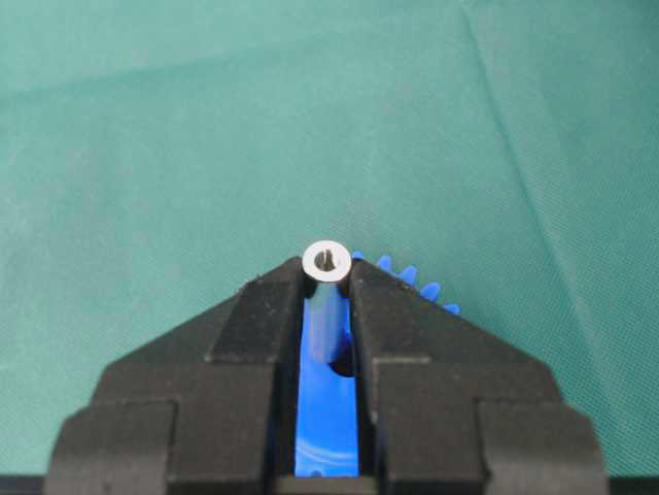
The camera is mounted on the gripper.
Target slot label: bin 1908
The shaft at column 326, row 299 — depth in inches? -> 5.9
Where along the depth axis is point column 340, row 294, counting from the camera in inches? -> 5.8
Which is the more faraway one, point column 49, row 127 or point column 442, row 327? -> point column 49, row 127
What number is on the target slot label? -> The target slot label gives bin 1908.
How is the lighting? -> Bright and fairly even
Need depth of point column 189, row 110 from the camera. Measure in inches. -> 11.5
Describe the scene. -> Two dark gripper fingers reach in from the bottom of the view, holding a pale cylindrical piece with a hole in its end. Below it is a bright blue object with a toothed part showing to the right. The background is a green cloth with visible creases.
